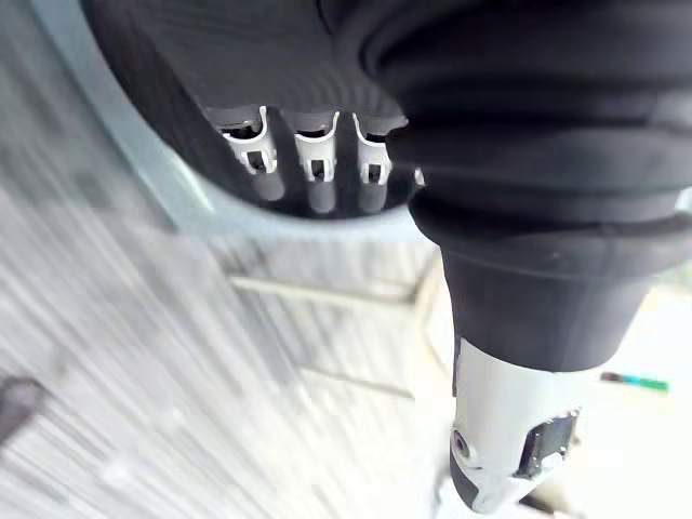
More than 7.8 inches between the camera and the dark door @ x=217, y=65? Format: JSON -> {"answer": false}
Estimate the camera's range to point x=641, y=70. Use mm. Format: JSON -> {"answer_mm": 41}
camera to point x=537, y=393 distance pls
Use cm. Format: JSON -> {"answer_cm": 10.1}
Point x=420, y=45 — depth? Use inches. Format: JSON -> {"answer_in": 2.0}
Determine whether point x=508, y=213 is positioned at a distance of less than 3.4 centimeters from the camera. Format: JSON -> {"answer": false}
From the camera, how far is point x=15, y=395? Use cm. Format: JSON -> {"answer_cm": 43.2}
